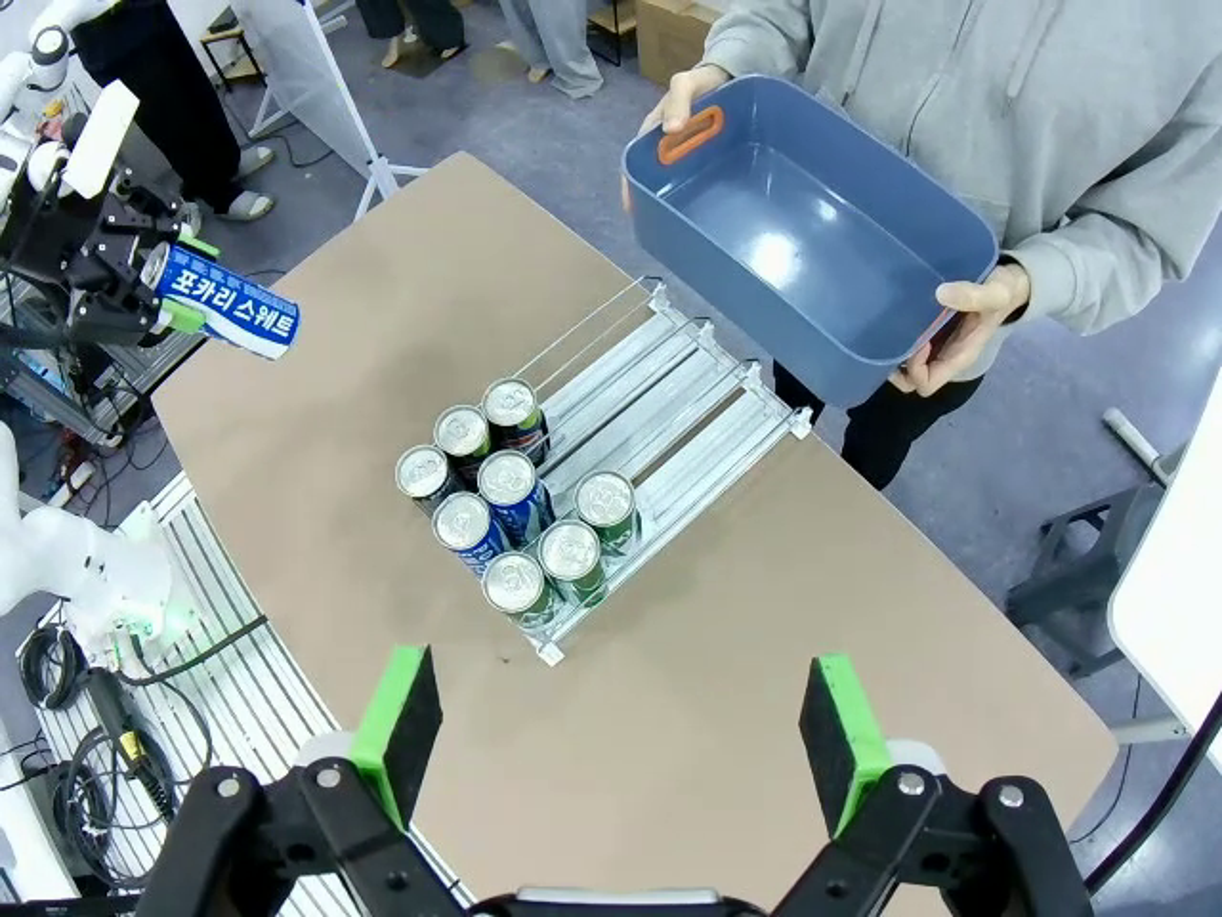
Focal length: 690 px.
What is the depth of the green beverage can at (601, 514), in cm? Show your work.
Actual span ≈ 4.8 cm
Endpoints: (580, 519), (636, 507)
Span in the image = √((636 - 580)² + (519 - 507)²) = 57 px
Distance = focal length × actual span / span in the image = 690 × 4.8 / 57 = 58.1 cm
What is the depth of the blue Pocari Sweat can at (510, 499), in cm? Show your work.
Actual span ≈ 4.8 cm
Endpoints: (493, 510), (540, 481)
Span in the image = √((540 - 493)² + (510 - 481)²) = 55 px
Distance = focal length × actual span / span in the image = 690 × 4.8 / 55 = 60.2 cm
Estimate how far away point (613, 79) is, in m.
2.196
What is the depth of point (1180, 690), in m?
0.587
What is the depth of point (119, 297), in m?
0.362
